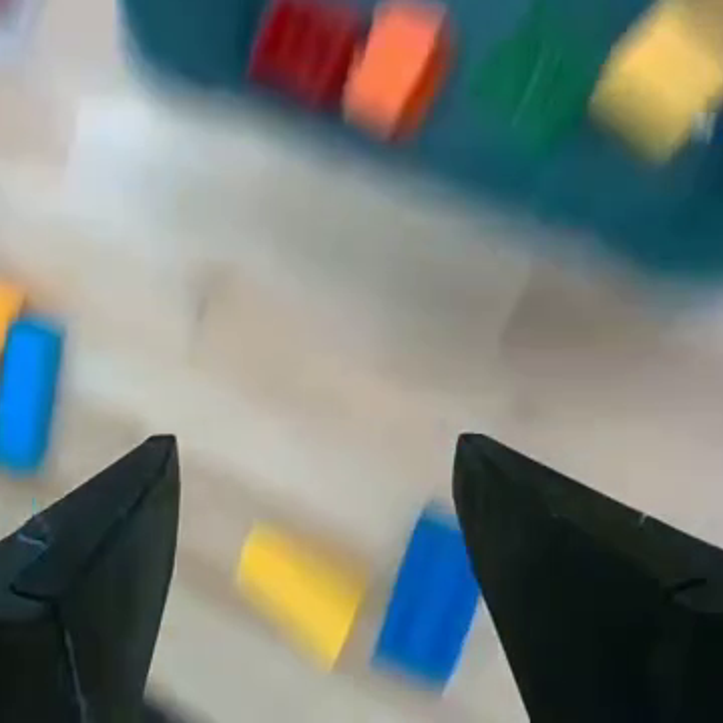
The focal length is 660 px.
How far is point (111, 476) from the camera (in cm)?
8.8
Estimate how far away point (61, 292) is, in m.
0.33
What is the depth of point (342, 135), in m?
0.25
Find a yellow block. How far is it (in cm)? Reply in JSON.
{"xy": [306, 591], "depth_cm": 28.1}
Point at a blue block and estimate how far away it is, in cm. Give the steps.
Pixel: (436, 589)
Endpoints: (396, 584), (475, 610)
Span in pixels = sqrt((475 - 396)^2 + (610 - 584)^2) = 83 px
Actual span: about 3.1 cm
Depth = focal length * actual span / span in pixels = 660 * 3.1 / 83 = 24.7 cm
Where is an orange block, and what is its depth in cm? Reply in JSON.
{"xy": [400, 69], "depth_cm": 21.7}
